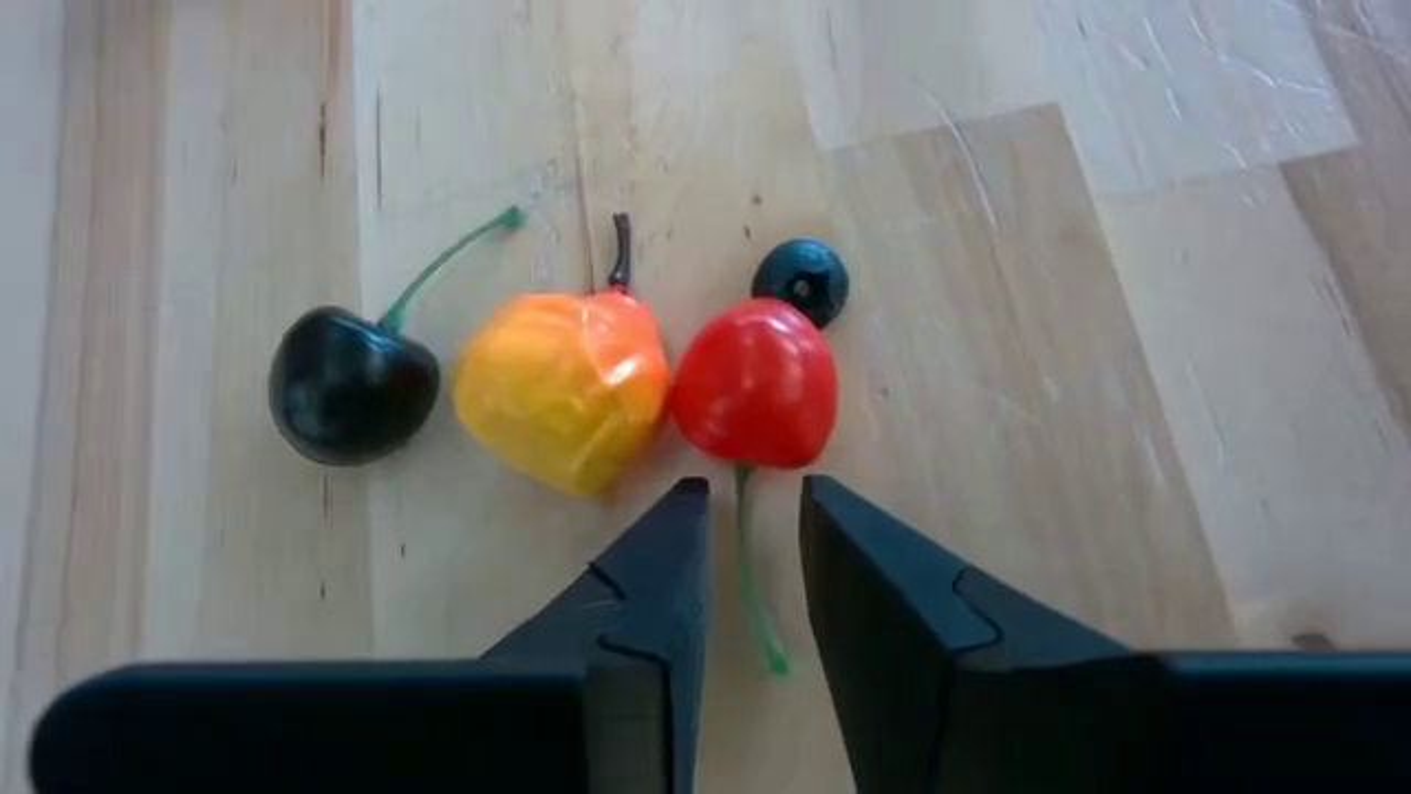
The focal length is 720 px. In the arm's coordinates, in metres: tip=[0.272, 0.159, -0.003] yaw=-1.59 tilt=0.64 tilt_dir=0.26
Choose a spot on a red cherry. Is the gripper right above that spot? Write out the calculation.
Red cherry: at (757, 380)
Going straight down, the gripper lands at: (773, 523)
Error right in the picture ≈ 0.001 m
Error up in the picture ≈ 0.017 m
Picture right, in the arm's axes = (cos(yaw), sin(yaw)) = (cos(-1.59), sin(-1.59)) = (-0.019, -1.000)
Picture up, in the arm's axes = (-sin(yaw), cos(yaw)) = (1.000, -0.019)
Move = error right × picture right + error up × picture up = 0.001 × (-0.019, -1.000) + 0.017 × (1.000, -0.019) = (0.017, -0.001) m
New position = tip + move = (0.272, 0.159) + (0.017, -0.001) = (0.289, 0.158) m
Distance to move = √(0.017² + (-0.001)²) = 0.017 m
Lined up (within 0.02 m)? 0.017 < 0.02, so yes
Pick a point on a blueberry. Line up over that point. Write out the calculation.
Blueberry: at (803, 279)
Going straight down, the gripper lands at: (773, 523)
Error right in the picture ≈ 0.007 m
Error up in the picture ≈ 0.037 m
Picture right, in the arm's axes = (cos(yaw), sin(yaw)) = (cos(-1.59), sin(-1.59)) = (-0.019, -1.000)
Picture up, in the arm's axes = (-sin(yaw), cos(yaw)) = (1.000, -0.019)
Move = error right × picture right + error up × picture up = 0.007 × (-0.019, -1.000) + 0.037 × (1.000, -0.019) = (0.037, -0.008) m
New position = tip + move = (0.272, 0.159) + (0.037, -0.008) = (0.309, 0.151) m
Distance to move = √(0.037² + (-0.008)²) = 0.038 m
Lined up already (within 0.02 m)? 0.038 ≥ 0.02, so no
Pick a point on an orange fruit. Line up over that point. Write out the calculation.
Orange fruit: at (565, 391)
Going straight down, the gripper lands at: (773, 523)
Error right in the picture ≈ -0.024 m
Error up in the picture ≈ 0.016 m
Picture right, in the arm's axes = (cos(yaw), sin(yaw)) = (cos(-1.59), sin(-1.59)) = (-0.019, -1.000)
Picture up, in the arm's axes = (-sin(yaw), cos(yaw)) = (1.000, -0.019)
Move = error right × picture right + error up × picture up = -0.024 × (-0.019, -1.000) + 0.016 × (1.000, -0.019) = (0.016, 0.024) m
New position = tip + move = (0.272, 0.159) + (0.016, 0.024) = (0.288, 0.183) m
Distance to move = √(0.016² + 0.024²) = 0.029 m
Lined up already (within 0.02 m)? 0.029 ≥ 0.02, so no
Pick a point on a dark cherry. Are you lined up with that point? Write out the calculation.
Dark cherry: at (349, 387)
Going straight down, the gripper lands at: (773, 523)
Error right in the picture ≈ -0.063 m
Error up in the picture ≈ 0.020 m
Picture right, in the arm's axes = (cos(yaw), sin(yaw)) = (cos(-1.59), sin(-1.59)) = (-0.019, -1.000)
Picture up, in the arm's axes = (-sin(yaw), cos(yaw)) = (1.000, -0.019)
Move = error right × picture right + error up × picture up = -0.063 × (-0.019, -1.000) + 0.020 × (1.000, -0.019) = (0.021, 0.063) m
New position = tip + move = (0.272, 0.159) + (0.021, 0.063) = (0.293, 0.222) m
Distance to move = √(0.021² + 0.063²) = 0.066 m
Lined up (within 0.02 m)? 0.066 ≥ 0.02, so no
